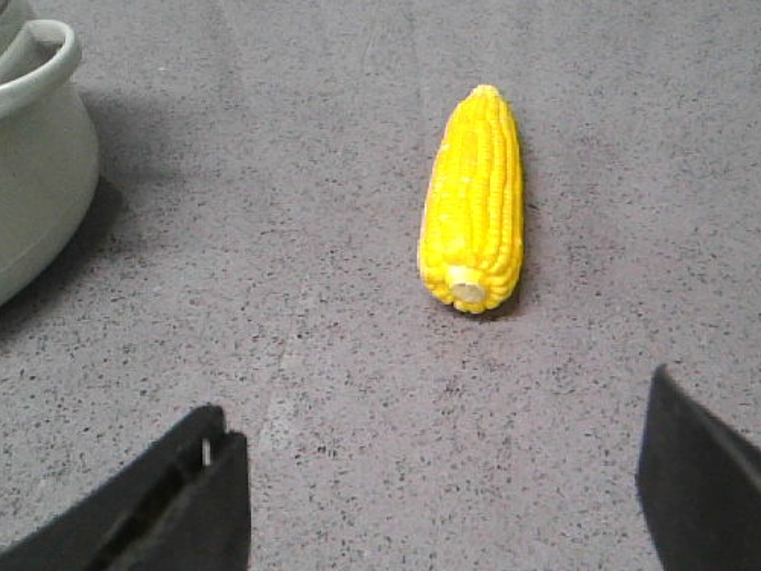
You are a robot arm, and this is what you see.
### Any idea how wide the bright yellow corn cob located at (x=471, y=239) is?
About 1.9 inches

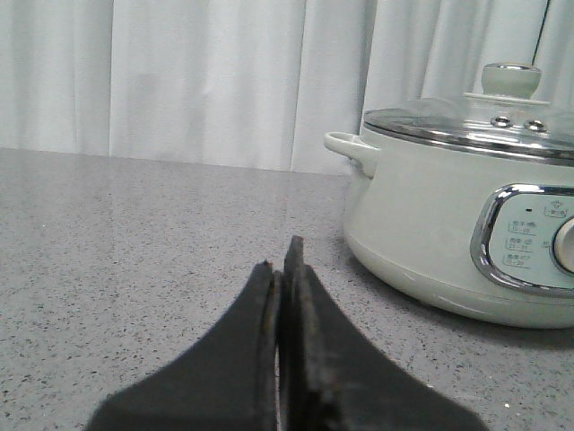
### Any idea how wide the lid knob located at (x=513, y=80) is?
About 1.1 inches

